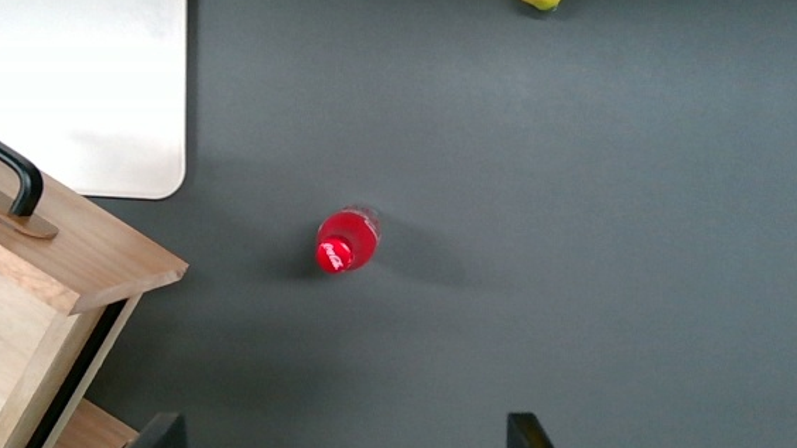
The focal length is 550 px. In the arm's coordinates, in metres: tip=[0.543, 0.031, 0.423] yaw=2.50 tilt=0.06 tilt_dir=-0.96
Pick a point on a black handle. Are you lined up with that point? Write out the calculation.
Black handle: pixel (27, 173)
Going straight down, the gripper lands at: (391, 240)
Error right in the image ≈ -0.210 m
Error up in the image ≈ 0.076 m
Image right, in the arm's axes = (cos(yaw), sin(yaw)) = (cos(2.50), sin(2.50)) = (-0.801, 0.598)
Image up, in the arm's axes = (-sin(yaw), cos(yaw)) = (-0.598, -0.801)
Move = error right × image right + error up × image up = -0.210 × (-0.801, 0.598) + 0.076 × (-0.598, -0.801) = (0.123, -0.186) m
Target = tip + move = (0.543, 0.031) + (0.123, -0.186) = (0.666, -0.155) m
Length of the move = √(0.123² + (-0.186)²) = 0.223 m
Lined up (within 0.02 m)? 0.223 ≥ 0.02, so no
